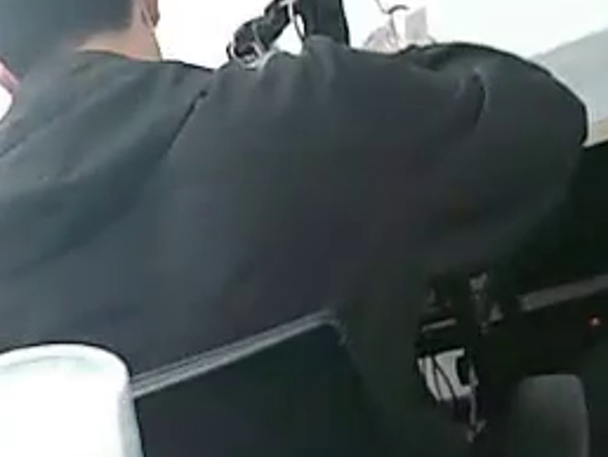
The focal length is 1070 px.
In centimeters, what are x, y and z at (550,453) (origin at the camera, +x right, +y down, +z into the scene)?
(20.5, 19.1, 93.5)

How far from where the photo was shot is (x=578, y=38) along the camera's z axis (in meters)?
1.719

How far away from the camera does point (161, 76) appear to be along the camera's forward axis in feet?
2.708

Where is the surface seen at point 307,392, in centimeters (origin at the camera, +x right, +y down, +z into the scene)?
(0.3, 9.9, 65.0)

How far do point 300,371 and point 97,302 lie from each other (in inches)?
8.21

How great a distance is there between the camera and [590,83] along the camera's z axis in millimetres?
1475

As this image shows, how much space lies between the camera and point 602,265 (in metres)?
1.635

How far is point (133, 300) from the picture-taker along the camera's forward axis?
2.538ft

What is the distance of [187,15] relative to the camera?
1912mm

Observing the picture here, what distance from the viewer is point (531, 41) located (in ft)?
5.781

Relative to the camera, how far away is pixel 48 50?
35.95 inches

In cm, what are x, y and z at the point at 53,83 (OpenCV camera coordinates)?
(-20.3, -11.9, 86.0)

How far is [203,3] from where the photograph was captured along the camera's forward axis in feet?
6.205
